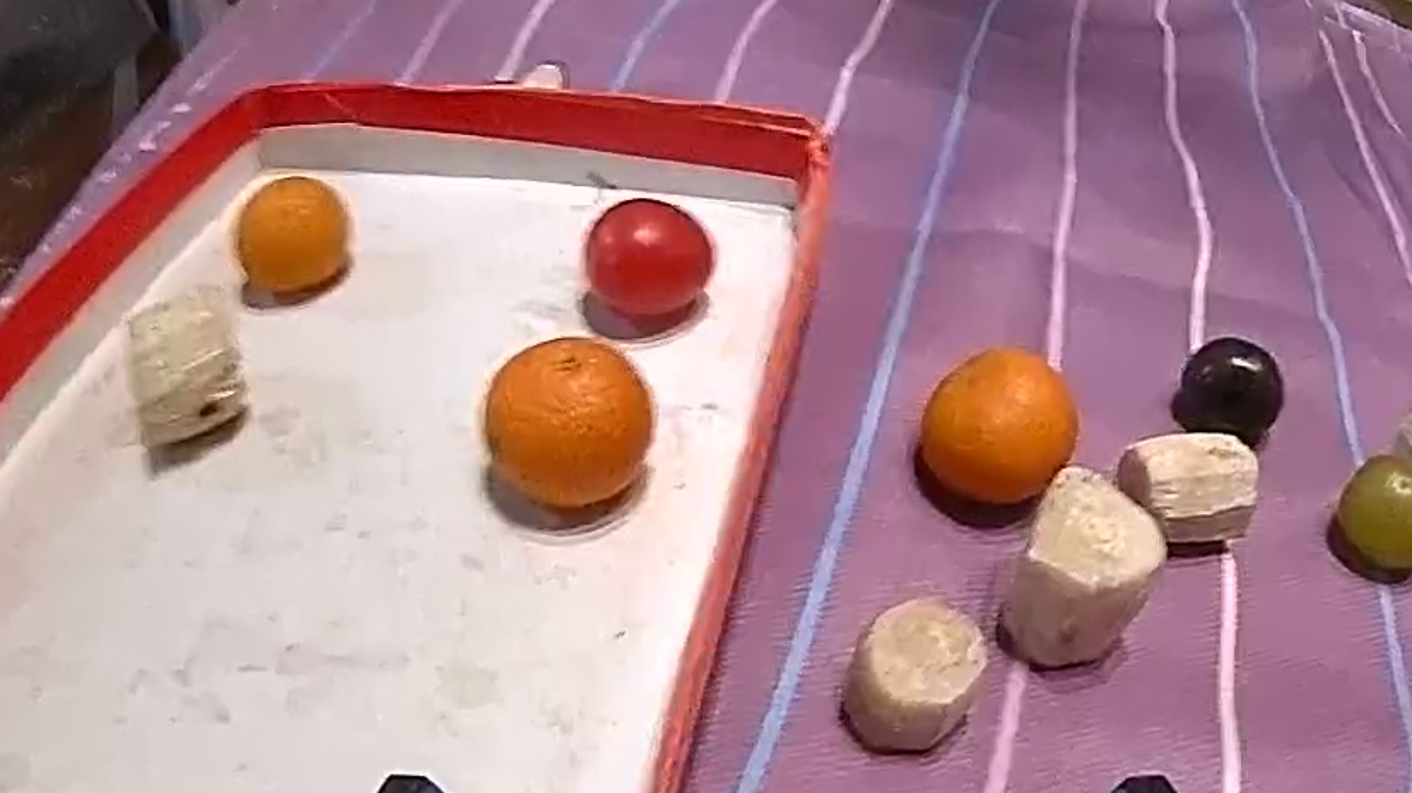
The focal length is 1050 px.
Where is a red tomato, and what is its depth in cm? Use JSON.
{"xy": [643, 258], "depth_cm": 25.1}
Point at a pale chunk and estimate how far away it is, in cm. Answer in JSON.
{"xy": [182, 370], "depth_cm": 21.5}
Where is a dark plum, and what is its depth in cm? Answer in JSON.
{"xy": [1229, 387], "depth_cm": 24.4}
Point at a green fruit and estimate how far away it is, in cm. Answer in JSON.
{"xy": [1392, 510], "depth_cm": 21.5}
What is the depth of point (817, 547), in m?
0.219
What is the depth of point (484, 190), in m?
0.313
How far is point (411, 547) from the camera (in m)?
0.213
